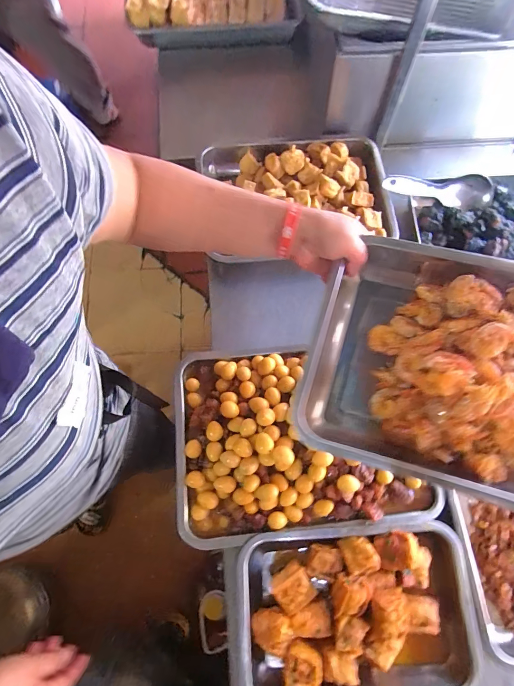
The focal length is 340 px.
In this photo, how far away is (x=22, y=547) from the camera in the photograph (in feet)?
1.28

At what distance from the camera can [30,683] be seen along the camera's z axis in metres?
0.35

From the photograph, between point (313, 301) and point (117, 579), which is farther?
point (117, 579)

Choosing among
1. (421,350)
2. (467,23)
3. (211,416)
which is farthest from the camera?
(467,23)

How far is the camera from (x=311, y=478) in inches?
17.49

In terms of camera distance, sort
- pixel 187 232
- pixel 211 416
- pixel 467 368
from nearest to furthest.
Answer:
pixel 467 368, pixel 187 232, pixel 211 416

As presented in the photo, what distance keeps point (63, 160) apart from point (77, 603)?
1.29 meters

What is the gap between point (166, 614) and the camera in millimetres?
981

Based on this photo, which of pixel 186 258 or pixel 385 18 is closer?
pixel 385 18

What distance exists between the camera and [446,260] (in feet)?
1.30

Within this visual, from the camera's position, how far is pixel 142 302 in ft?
4.77

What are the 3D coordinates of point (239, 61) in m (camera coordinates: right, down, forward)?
(-0.030, -0.642, 0.889)

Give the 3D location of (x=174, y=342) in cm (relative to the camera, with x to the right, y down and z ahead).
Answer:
(-32.3, 2.3, 140.6)

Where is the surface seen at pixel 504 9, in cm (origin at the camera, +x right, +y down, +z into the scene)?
(40.7, -52.7, 59.4)

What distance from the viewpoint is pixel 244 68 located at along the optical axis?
35.12 inches

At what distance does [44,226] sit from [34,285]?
0.03m

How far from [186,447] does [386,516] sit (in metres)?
0.31

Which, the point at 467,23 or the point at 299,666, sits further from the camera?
the point at 467,23

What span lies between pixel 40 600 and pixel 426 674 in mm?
1126

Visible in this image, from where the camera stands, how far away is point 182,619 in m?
0.96

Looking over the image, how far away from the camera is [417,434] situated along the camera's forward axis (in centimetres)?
35.7

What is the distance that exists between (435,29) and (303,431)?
2.310ft

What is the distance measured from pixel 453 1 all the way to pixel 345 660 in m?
0.99
